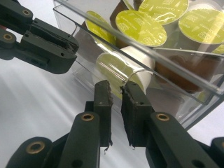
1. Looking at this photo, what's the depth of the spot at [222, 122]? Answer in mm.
189
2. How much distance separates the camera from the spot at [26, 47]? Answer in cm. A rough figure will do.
10
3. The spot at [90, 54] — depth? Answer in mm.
133
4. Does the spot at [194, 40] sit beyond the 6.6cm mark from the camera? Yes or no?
yes
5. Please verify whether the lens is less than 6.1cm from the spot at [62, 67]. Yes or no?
no
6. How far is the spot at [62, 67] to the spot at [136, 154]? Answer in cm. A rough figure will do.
12
